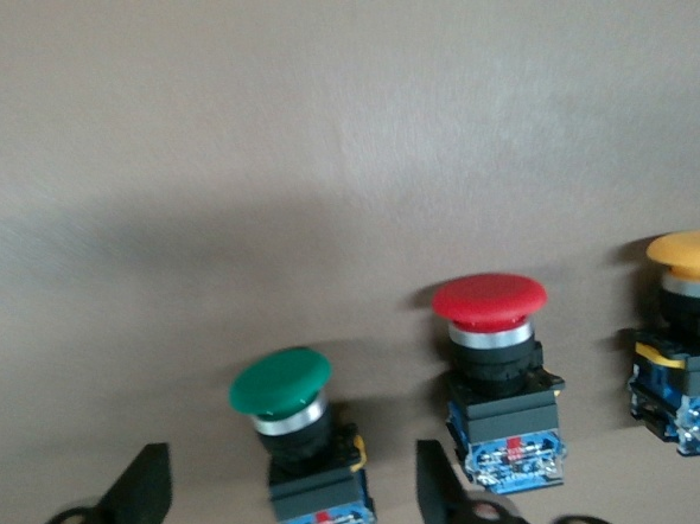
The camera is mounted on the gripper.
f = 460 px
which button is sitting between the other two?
the red one is between the green and yellow ones.
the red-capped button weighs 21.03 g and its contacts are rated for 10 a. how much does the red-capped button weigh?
21.03 g
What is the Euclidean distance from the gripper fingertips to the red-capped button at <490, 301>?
3.4 inches
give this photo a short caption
three mushroom push buttons on a plain surface
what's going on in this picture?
three push-button switches with mushroom-shaped caps in green, red and yellow lie on a plain greyish-beige surface, with black gripper parts showing at the bottom edge.
